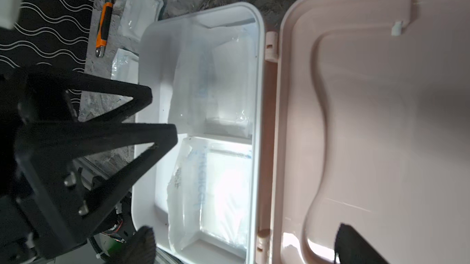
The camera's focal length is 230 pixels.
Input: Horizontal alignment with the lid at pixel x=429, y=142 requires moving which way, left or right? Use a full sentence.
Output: Aligning the TCP with the lid at pixel x=429, y=142 requires a shift to the right.
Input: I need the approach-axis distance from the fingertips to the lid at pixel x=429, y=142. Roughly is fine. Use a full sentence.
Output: Ignoring sideways offset, the lid at pixel x=429, y=142 is ahead of the fingertips along the gripper's axis by 0.07 meters.
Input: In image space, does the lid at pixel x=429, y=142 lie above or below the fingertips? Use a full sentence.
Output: In the picture, the lid at pixel x=429, y=142 is above the fingertips.
